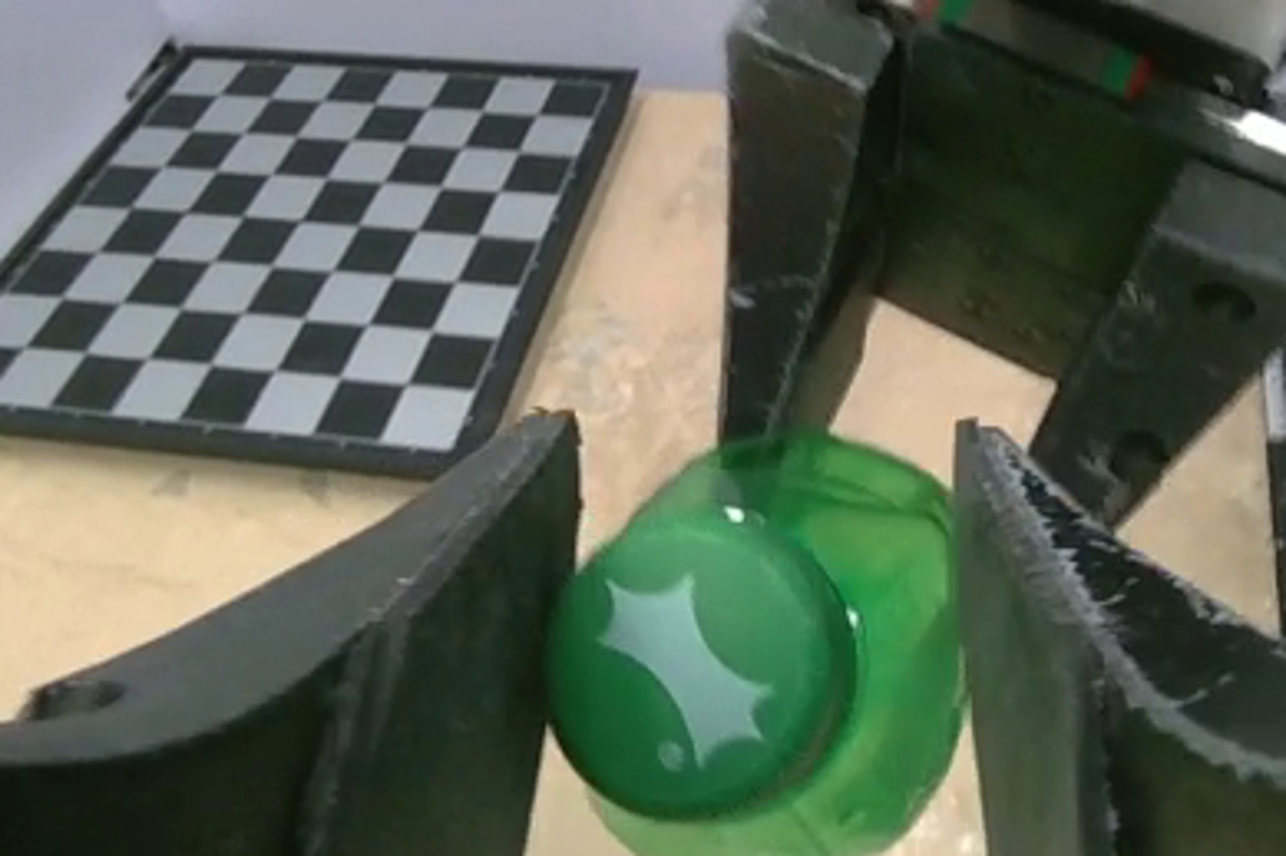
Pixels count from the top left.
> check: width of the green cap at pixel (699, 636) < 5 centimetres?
Yes.
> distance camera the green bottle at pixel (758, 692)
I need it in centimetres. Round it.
12 centimetres.
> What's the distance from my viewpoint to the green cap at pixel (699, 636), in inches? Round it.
5 inches.
